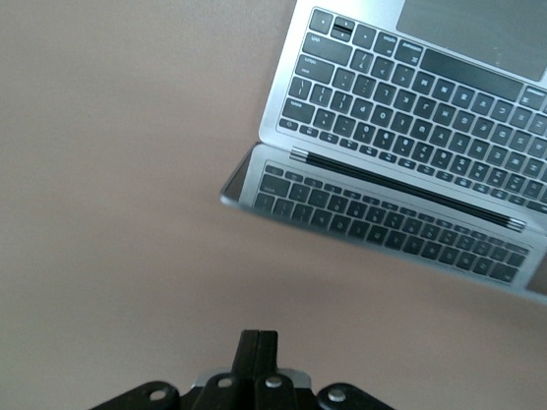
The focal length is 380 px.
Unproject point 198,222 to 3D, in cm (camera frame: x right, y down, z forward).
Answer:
(-7.2, 1.7, 36.8)

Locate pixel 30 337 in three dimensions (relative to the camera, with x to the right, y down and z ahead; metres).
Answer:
(-0.258, 0.142, 0.407)

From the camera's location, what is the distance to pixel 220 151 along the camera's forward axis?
34.9 centimetres

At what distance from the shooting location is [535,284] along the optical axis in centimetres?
37.5

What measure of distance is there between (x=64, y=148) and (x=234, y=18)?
7.60 inches

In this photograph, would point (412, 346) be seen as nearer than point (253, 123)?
No

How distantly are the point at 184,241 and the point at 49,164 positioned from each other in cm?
14.2

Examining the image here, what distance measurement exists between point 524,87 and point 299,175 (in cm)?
21.0

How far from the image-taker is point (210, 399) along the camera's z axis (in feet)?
0.355

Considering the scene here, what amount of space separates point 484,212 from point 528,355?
6.95 inches

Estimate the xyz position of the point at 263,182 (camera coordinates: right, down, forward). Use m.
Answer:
(-0.009, -0.021, 0.354)

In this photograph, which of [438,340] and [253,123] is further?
[438,340]

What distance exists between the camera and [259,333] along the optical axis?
6.21 inches

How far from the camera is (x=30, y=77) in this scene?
0.336 metres

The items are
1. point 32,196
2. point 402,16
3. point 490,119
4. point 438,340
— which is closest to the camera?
point 402,16

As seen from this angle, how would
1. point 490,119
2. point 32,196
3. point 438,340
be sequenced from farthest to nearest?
point 438,340 > point 32,196 > point 490,119

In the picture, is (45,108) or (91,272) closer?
(45,108)

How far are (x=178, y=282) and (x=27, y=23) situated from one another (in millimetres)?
264

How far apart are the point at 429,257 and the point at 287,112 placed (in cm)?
19.6

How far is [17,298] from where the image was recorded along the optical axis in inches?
15.53

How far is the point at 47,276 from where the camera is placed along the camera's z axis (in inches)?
15.24

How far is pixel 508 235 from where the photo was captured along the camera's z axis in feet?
1.184

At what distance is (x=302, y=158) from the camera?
34.6cm
